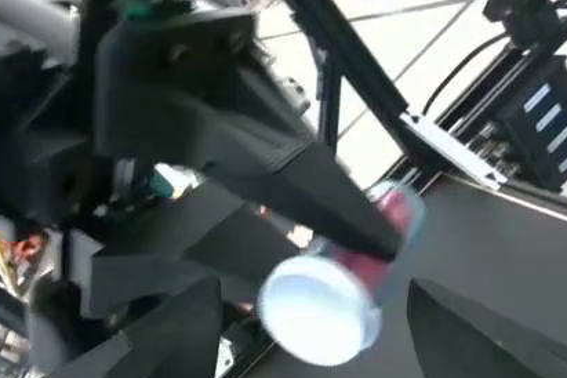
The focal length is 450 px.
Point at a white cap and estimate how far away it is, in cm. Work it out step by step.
Pixel: (319, 311)
Opposite edges: (275, 269), (359, 352)
Span in pixels = sqrt((359 - 275)**2 + (352 - 269)**2) = 118 px
Actual span ~ 2.6 cm
Depth = focal length * actual span / span in pixels = 450 * 2.6 / 118 = 9.9 cm
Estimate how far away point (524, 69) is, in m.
0.613
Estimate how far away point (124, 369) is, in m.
0.063
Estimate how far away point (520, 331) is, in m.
0.075
